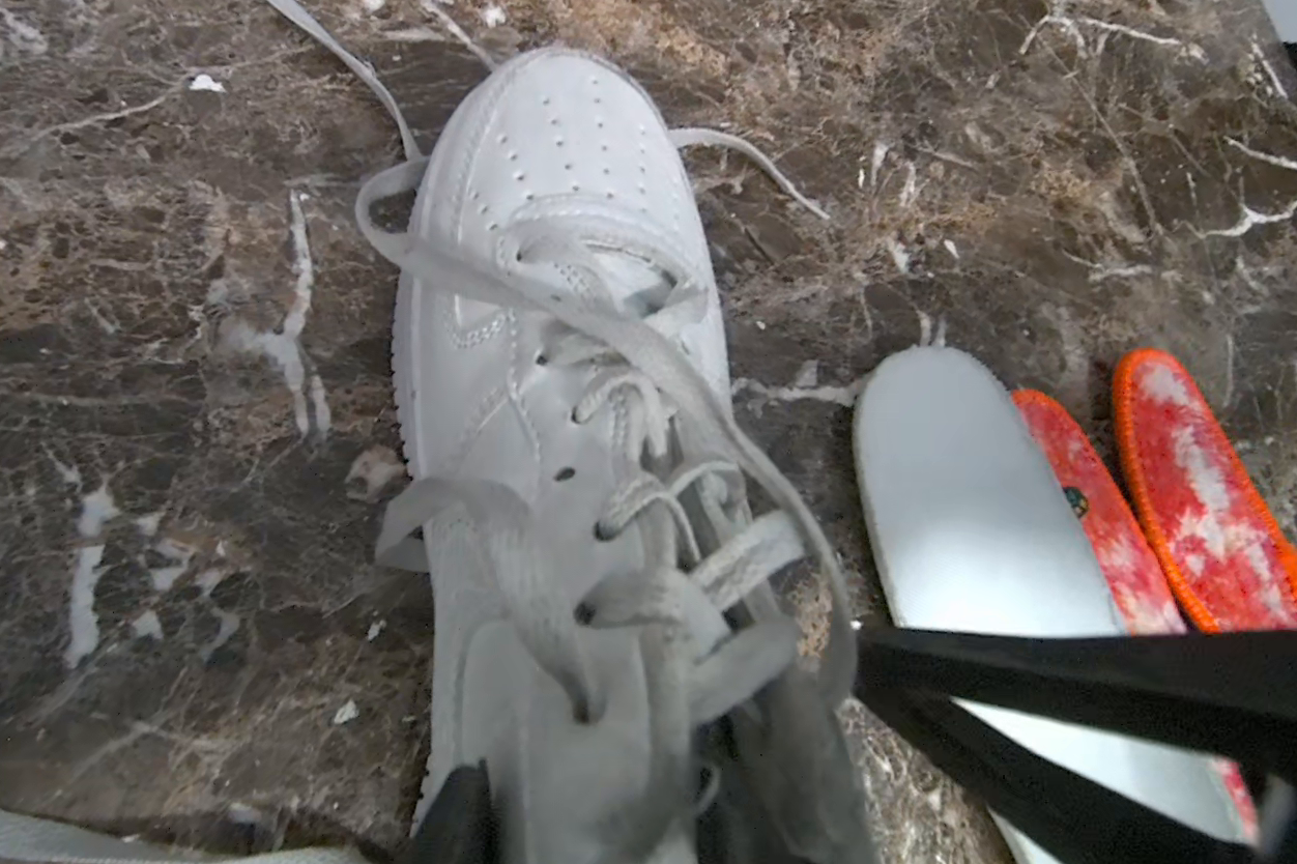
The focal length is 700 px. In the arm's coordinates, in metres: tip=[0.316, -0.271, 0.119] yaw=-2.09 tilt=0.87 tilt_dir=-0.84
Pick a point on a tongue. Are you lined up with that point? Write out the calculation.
Tongue: pixel (618, 764)
Spot straight below the gripper: (584, 790)
Gap right in the image ≈ -0.002 m
Gap up in the image ≈ 0.006 m
Image right, in the arm's axes = (cos(yaw), sin(yaw)) = (cos(-2.09), sin(-2.09)) = (-0.496, -0.868)
Image up, in the arm's axes = (-sin(yaw), cos(yaw)) = (0.868, -0.496)
Move = gap right · image right + gap up · image up = -0.002 · (-0.496, -0.868) + 0.006 · (0.868, -0.496) = (0.006, -0.001) m
Goal = tip + move = (0.316, -0.271) + (0.006, -0.001) = (0.322, -0.272) m
Distance to move = √(0.006² + (-0.001)²) = 0.006 m
Lined up (within 0.02 m)? 0.006 < 0.02, so yes
